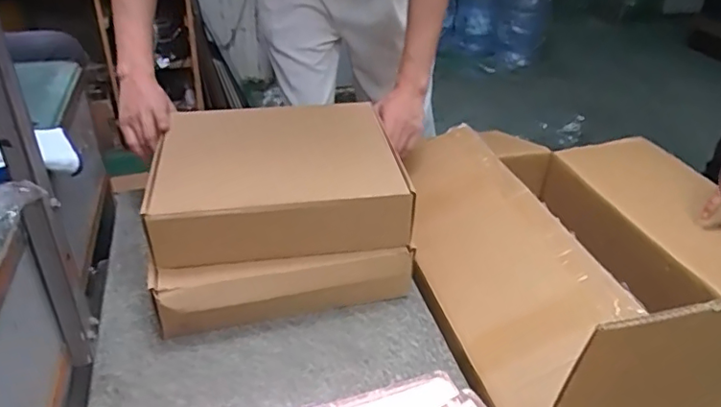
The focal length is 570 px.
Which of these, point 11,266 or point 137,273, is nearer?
point 11,266

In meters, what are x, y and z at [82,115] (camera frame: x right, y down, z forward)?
(-0.389, -0.123, 0.797)

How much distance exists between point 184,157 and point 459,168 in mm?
451

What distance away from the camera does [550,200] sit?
3.724ft

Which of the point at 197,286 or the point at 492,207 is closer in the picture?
the point at 197,286

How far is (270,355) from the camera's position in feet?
2.25

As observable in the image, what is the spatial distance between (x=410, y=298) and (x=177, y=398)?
319mm

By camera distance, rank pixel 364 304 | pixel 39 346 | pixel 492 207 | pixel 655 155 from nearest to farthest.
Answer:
pixel 39 346
pixel 364 304
pixel 492 207
pixel 655 155

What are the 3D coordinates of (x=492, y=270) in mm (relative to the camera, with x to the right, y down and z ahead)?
(185, 94, 799)

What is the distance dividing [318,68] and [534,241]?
682 mm

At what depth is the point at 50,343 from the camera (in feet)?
1.86

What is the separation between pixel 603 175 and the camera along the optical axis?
1058mm

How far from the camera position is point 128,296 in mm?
758

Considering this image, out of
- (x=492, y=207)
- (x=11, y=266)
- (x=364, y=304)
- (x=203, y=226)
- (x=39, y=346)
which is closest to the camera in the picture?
(x=11, y=266)

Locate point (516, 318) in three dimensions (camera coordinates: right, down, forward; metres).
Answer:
(0.196, 0.144, 0.717)

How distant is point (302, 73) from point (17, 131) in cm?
81.9

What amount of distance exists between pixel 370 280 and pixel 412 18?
1.496ft

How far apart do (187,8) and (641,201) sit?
1.54 m

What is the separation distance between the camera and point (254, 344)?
700mm

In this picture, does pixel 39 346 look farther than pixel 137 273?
No

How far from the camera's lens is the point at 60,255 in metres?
0.55

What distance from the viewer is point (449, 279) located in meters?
0.83

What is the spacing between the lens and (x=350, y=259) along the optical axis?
0.72 meters
